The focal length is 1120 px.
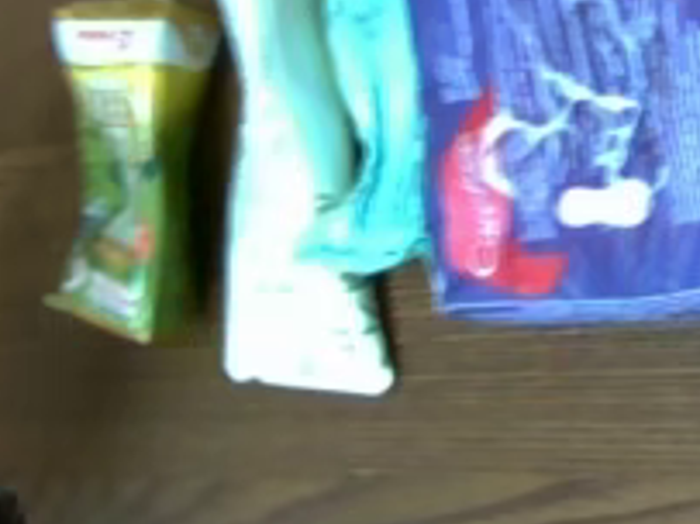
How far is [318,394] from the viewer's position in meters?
0.448

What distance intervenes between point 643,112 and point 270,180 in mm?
169

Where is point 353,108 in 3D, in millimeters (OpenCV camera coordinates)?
(2, -54, 394)

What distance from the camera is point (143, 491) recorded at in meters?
0.538

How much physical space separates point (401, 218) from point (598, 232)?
0.286 feet

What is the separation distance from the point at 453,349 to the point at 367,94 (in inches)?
3.69

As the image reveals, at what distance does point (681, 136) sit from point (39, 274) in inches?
15.91

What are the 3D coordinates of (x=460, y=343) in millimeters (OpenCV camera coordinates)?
(40, 28, 394)

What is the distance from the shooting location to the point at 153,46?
44.0 centimetres

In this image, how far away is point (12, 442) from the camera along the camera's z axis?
0.618 m

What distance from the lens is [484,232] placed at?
306mm

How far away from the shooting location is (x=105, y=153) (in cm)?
48.4

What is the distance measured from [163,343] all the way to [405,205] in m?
0.199

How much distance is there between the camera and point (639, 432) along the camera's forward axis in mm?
343

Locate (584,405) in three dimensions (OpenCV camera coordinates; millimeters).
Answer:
(76, 46, 357)

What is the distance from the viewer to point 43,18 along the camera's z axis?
0.578 m

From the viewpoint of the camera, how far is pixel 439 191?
0.317m
